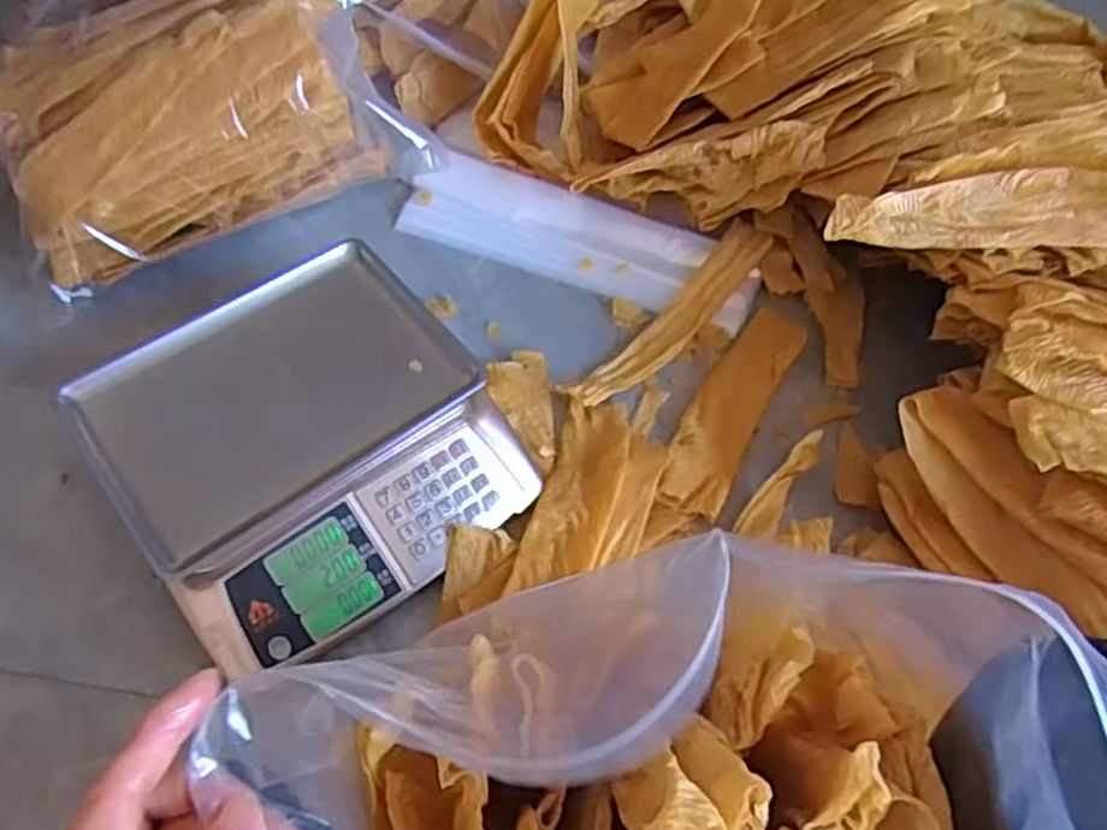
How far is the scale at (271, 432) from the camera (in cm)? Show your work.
Endpoints: (138, 546), (468, 349)
Physical size ≈ 36.8 cm
Size in the image = √((468 - 138)² + (546 - 349)²) = 384 px
Focal length ≈ 850 px
Distance from the camera = focal length · physical size / size in the image = 850 · 36.8 / 384 = 81.5 cm
